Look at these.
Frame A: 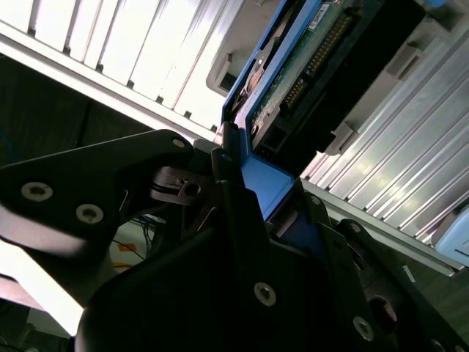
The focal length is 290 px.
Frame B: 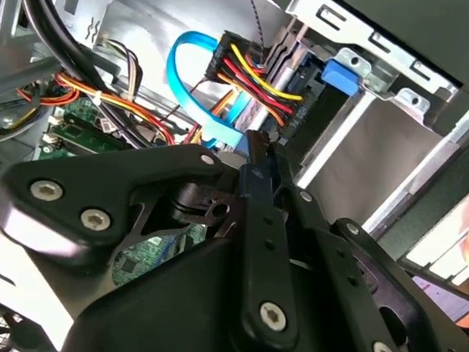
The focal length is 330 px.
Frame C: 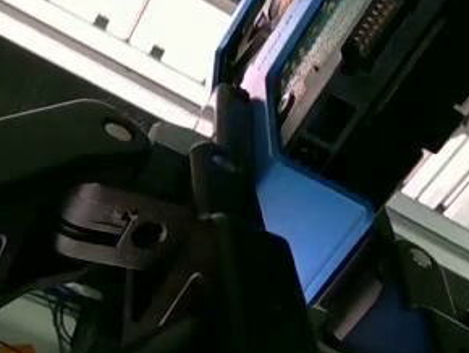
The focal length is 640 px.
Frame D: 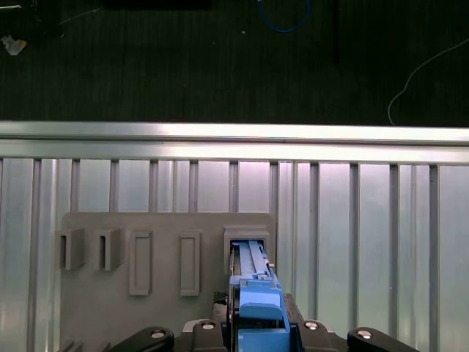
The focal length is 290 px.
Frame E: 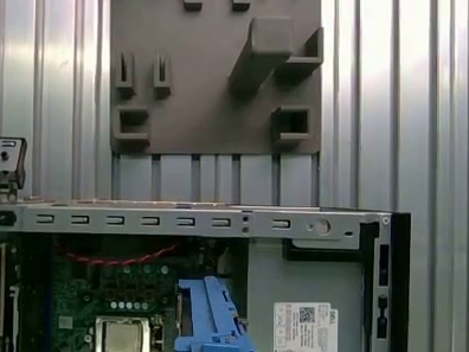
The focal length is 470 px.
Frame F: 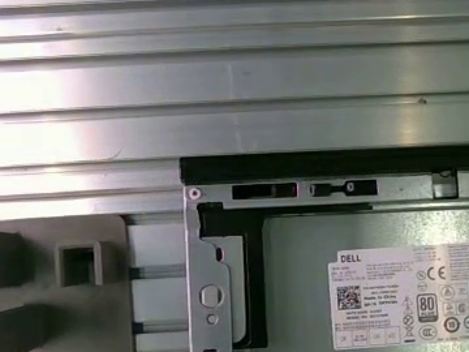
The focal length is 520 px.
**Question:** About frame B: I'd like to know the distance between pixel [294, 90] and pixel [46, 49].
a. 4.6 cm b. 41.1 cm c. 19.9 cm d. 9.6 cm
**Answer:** c

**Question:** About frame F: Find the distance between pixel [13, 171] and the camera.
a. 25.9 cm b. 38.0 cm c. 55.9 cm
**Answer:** b

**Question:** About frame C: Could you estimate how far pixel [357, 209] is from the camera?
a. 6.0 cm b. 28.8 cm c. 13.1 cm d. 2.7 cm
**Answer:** c

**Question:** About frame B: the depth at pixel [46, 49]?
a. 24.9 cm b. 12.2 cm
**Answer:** a

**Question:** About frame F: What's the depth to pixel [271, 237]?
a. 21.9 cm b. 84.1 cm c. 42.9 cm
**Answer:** a

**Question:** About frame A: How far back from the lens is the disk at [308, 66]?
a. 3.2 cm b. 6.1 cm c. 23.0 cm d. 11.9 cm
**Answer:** d

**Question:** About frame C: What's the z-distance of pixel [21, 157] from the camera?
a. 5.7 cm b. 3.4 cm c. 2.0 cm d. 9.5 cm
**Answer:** d

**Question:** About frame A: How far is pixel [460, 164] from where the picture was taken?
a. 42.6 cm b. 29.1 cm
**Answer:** a

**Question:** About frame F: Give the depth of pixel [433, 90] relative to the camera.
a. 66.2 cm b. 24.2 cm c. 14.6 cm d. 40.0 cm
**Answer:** d

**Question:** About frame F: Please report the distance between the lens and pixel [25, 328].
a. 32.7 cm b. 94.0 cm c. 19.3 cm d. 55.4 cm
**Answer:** a

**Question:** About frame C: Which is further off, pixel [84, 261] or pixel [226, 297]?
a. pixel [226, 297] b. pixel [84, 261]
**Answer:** b

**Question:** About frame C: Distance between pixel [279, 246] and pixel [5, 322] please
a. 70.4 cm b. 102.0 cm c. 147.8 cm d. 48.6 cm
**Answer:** c

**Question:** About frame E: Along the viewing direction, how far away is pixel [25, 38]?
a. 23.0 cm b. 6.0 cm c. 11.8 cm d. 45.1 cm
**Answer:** d

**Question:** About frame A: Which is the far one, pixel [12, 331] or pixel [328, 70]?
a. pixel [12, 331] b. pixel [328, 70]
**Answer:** a

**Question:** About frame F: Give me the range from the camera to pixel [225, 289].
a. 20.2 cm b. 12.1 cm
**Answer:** a

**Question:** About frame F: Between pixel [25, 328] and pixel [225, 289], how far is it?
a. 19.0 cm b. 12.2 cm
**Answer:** a

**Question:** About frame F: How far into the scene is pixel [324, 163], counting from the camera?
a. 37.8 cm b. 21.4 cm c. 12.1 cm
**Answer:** b

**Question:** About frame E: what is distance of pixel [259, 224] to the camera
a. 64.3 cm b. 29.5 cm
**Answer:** b

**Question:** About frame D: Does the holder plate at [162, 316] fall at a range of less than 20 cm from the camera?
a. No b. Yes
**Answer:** a

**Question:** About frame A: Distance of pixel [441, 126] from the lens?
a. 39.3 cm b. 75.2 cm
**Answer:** a

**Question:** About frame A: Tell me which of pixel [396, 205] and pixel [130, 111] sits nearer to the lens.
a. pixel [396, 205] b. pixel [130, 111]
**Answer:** b

